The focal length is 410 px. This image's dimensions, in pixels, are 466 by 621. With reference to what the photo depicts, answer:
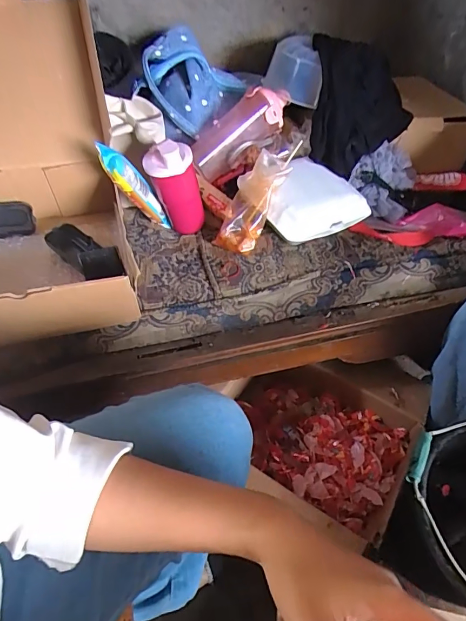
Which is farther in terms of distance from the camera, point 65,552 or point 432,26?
point 432,26

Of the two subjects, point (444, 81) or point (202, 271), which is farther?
point (444, 81)

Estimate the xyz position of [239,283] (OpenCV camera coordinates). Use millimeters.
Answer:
(10, -42, 643)

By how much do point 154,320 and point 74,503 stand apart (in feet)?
1.10

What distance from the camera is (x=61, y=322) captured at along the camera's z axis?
55.3 cm

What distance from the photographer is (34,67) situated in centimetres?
69.8

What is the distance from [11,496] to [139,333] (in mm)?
344

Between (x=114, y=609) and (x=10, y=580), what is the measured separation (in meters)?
0.09

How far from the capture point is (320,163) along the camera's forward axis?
762mm

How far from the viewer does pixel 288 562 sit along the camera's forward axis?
24.0 cm

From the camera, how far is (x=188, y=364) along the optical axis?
61.9 centimetres

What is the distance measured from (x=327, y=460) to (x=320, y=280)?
0.32m

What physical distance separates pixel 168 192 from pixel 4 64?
35.7cm

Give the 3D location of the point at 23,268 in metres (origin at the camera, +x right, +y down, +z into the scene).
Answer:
(-0.312, -0.061, 0.625)

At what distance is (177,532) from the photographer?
0.27 meters

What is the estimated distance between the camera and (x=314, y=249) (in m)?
0.70

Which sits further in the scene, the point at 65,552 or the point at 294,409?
the point at 294,409

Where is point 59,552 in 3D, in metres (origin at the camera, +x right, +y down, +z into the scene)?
(-0.128, 0.178, 0.298)

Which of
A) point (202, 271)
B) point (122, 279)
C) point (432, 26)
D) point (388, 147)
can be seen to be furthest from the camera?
point (432, 26)

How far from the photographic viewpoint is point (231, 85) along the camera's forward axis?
82.9 cm

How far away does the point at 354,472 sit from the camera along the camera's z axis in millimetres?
716

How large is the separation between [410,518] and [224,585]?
32.3cm

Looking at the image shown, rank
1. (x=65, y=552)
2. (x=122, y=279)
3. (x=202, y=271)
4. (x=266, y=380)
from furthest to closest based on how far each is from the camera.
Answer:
1. (x=266, y=380)
2. (x=202, y=271)
3. (x=122, y=279)
4. (x=65, y=552)
